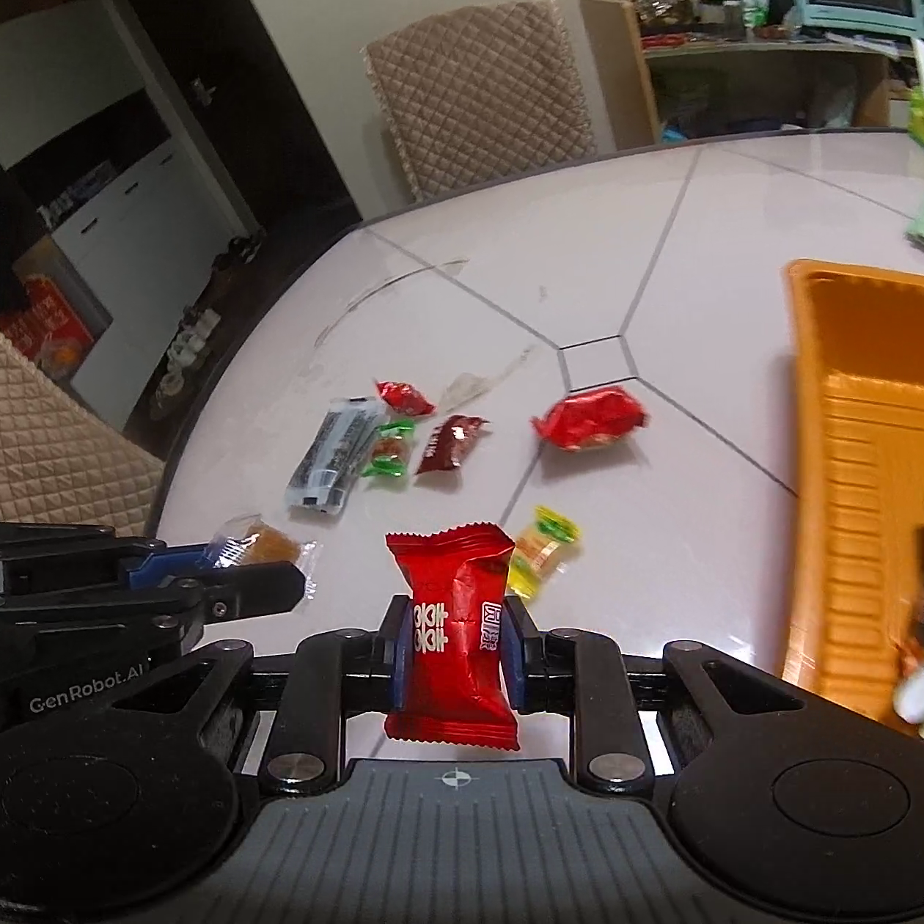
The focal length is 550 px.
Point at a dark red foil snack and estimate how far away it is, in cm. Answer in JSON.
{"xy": [593, 419], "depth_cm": 29.2}
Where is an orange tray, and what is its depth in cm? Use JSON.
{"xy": [919, 379], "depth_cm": 24.8}
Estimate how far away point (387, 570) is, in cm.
31.1
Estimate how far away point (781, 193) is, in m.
0.42
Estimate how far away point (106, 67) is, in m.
1.78
